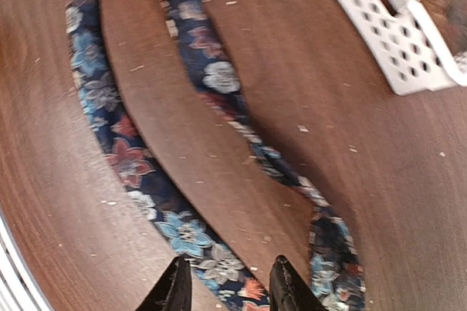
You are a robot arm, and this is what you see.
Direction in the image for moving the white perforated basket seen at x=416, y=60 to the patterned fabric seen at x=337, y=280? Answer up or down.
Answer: down
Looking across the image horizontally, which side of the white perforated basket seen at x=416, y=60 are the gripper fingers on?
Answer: left
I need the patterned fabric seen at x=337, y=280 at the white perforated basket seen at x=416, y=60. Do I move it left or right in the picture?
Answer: right
